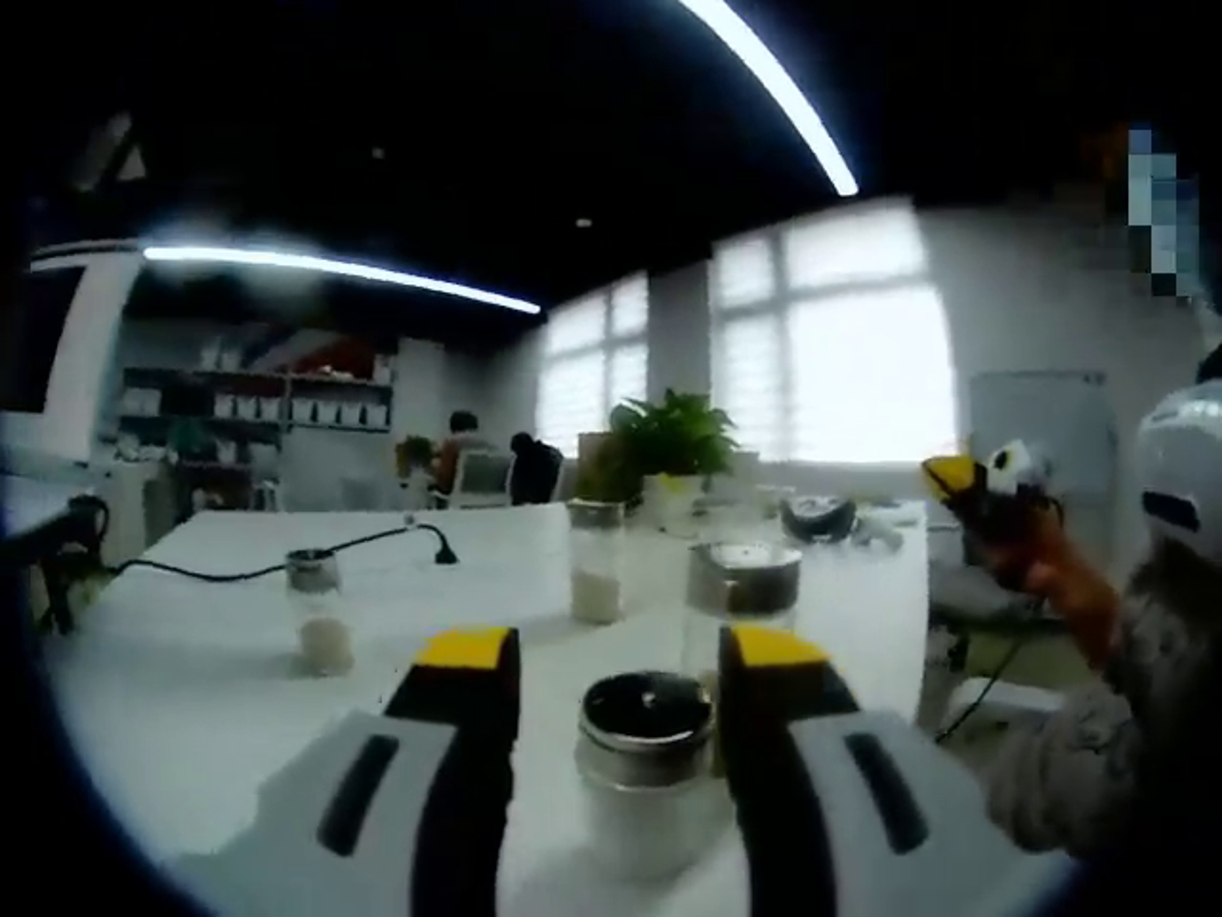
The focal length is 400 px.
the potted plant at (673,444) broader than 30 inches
no
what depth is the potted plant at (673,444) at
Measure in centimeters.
The camera is 106 centimeters from the potted plant at (673,444).
